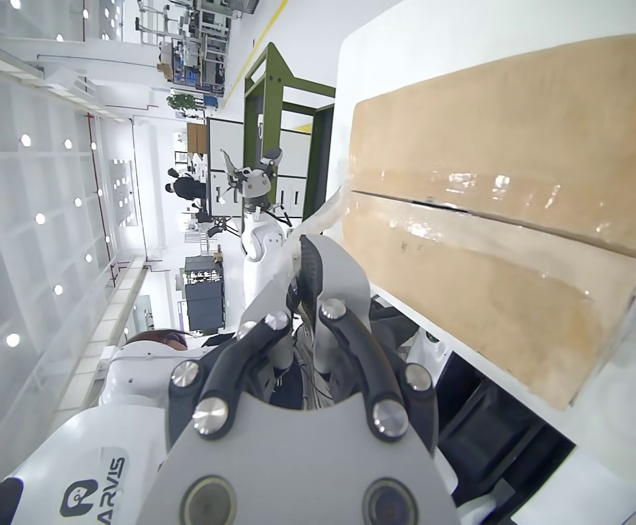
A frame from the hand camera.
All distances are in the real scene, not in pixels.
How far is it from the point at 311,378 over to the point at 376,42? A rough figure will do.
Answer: 1.03 m.
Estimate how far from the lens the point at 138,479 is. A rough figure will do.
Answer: 0.21 m.
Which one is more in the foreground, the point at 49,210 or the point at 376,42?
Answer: The point at 376,42.
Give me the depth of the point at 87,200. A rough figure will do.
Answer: 5.07 m.
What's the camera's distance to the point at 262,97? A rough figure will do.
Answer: 0.78 m.
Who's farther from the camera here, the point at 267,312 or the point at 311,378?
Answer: The point at 311,378.
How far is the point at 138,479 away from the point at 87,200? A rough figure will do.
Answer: 6.96 m.
